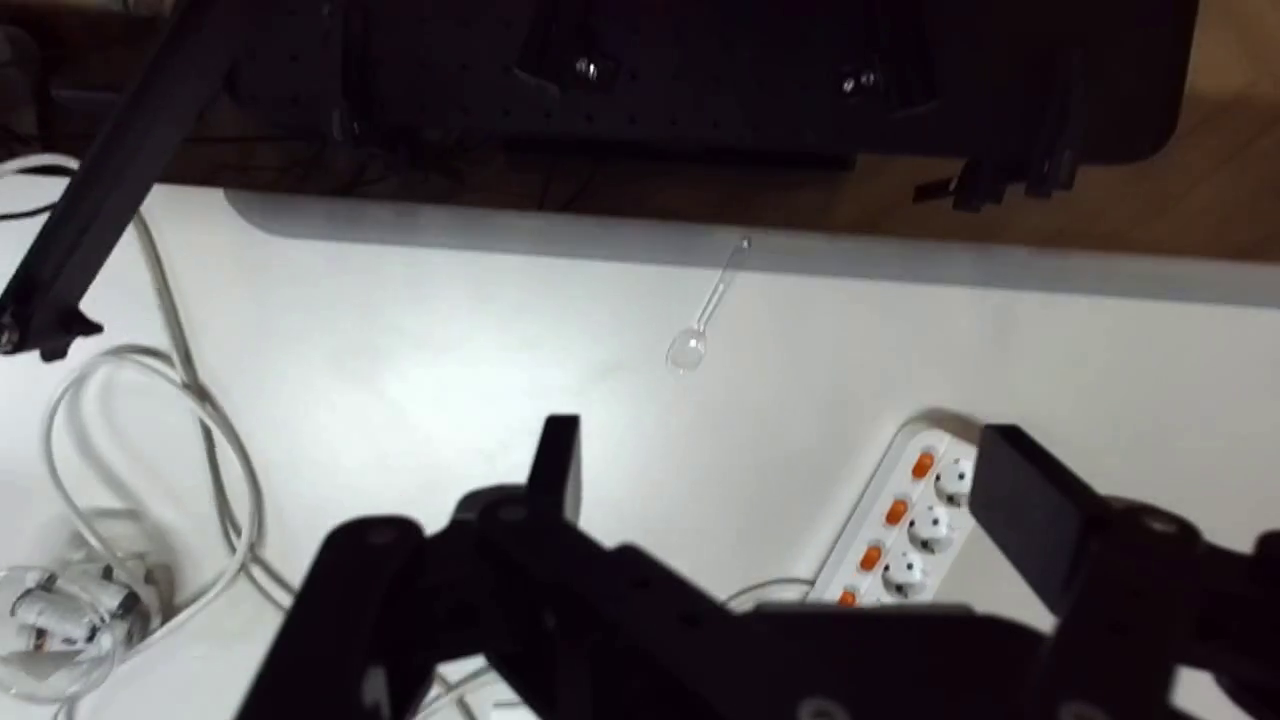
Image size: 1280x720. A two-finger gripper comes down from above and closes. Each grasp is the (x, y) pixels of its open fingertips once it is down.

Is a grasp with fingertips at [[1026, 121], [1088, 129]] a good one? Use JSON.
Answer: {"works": true}

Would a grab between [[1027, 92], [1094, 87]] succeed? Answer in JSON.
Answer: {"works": true}

